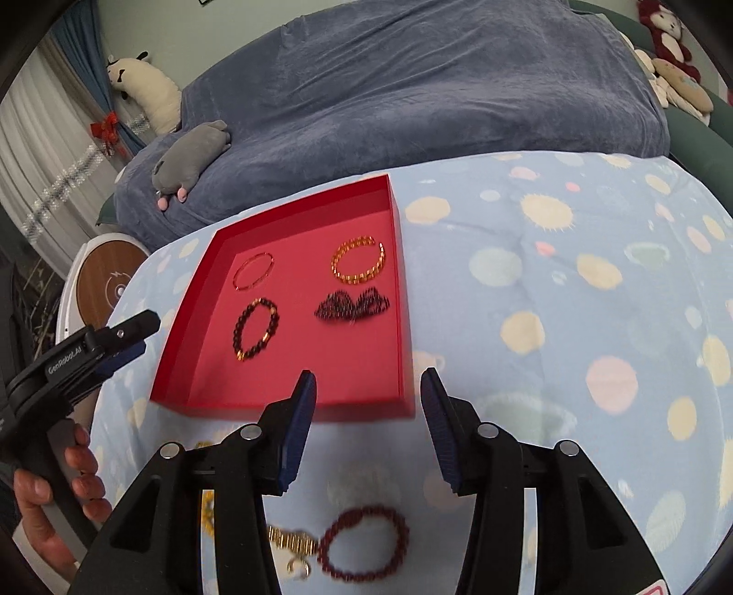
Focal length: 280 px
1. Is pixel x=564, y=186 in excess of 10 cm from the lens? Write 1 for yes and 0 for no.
1
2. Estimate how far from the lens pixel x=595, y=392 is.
Approximately 14.3 cm.
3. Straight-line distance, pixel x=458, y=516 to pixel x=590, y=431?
Approximately 10.2 cm.
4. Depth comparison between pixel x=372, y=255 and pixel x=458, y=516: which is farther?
Pixel x=372, y=255.
